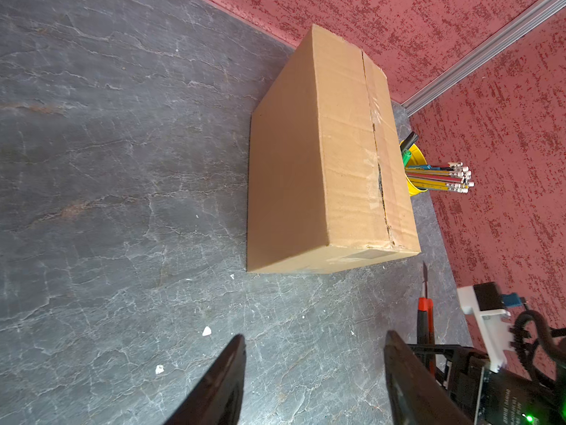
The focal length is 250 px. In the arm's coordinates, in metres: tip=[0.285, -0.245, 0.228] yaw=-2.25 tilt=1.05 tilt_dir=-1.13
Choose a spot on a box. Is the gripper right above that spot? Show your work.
Box: pixel (331, 219)
Where the gripper would land: (185, 336)
Error right in the picture ≈ 0.057 m
Error up in the picture ≈ 0.081 m
Picture right, in the arm's axes = (cos(yaw), sin(yaw)) = (cos(-2.25), sin(-2.25)) = (-0.628, -0.778)
Picture up, in the arm's axes = (-sin(yaw), cos(yaw)) = (0.778, -0.628)
Move = error right × picture right + error up × picture up = 0.057 × (-0.628, -0.778) + 0.081 × (0.778, -0.628) = (0.027, -0.095) m
New position = tip + move = (0.285, -0.245) + (0.027, -0.095) = (0.312, -0.340) m
Distance to move = √(0.027² + (-0.095)²) = 0.099 m
Lined up (within 0.02 m)? 0.099 ≥ 0.02, so no
